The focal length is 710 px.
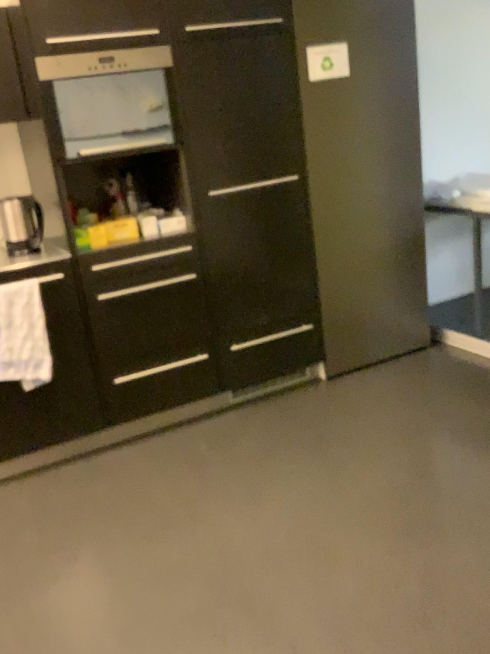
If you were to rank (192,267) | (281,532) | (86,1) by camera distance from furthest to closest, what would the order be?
(192,267) → (86,1) → (281,532)

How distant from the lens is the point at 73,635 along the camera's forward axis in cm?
208

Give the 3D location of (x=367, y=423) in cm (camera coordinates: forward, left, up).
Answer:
(319, -55, -43)

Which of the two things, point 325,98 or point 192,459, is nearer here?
point 192,459

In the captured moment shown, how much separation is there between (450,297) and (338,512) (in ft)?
8.21

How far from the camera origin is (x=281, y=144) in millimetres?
3234

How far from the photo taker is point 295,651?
191 cm

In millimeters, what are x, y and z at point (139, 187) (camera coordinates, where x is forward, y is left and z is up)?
(3371, 498, 657)

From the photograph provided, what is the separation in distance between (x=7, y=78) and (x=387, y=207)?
1.86 m

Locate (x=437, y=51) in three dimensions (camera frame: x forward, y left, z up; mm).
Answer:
(4141, -1115, 1591)

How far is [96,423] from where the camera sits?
3133 mm

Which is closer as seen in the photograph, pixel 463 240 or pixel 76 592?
pixel 76 592

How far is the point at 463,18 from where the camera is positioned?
4.20 meters

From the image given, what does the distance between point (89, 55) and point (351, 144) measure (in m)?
1.28

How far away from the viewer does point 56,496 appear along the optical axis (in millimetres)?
2882

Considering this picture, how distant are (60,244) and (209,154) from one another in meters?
0.82

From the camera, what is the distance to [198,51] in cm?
297

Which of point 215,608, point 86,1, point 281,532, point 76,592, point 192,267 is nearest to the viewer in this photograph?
point 215,608

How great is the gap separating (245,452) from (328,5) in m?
2.01

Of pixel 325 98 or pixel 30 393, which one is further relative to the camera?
pixel 325 98

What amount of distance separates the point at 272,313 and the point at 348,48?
4.15 feet

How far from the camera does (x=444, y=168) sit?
442 cm

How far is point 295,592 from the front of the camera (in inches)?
84.6
